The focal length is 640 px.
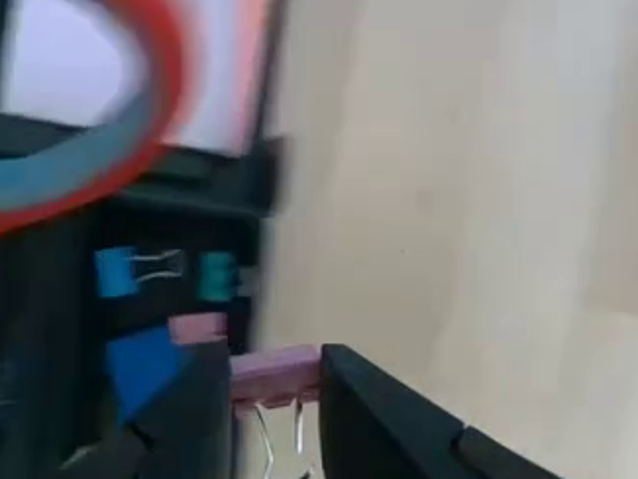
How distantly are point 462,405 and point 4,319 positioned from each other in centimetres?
15.4

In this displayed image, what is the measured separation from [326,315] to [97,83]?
4.19 inches

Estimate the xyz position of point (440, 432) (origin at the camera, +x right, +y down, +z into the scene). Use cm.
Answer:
(1.4, 2.2, 7.5)

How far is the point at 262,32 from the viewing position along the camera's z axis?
20.9 cm

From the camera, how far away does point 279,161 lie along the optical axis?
21.2 cm

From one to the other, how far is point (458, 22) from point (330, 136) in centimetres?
5.9

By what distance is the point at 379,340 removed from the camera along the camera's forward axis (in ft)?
0.723

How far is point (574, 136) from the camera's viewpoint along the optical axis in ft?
0.780

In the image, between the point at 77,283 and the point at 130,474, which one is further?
the point at 77,283

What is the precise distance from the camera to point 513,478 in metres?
0.066

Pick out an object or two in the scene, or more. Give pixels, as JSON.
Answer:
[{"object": "small pink binder clip", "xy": [275, 375]}]

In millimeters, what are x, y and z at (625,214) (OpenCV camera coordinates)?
(106, -8, 243)

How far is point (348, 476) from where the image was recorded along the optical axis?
0.086 m

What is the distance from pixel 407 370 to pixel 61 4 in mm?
164

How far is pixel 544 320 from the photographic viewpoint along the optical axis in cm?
23.5

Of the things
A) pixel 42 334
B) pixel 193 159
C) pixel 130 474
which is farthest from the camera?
pixel 193 159

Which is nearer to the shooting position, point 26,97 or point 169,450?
point 169,450

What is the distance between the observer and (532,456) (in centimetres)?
23.4
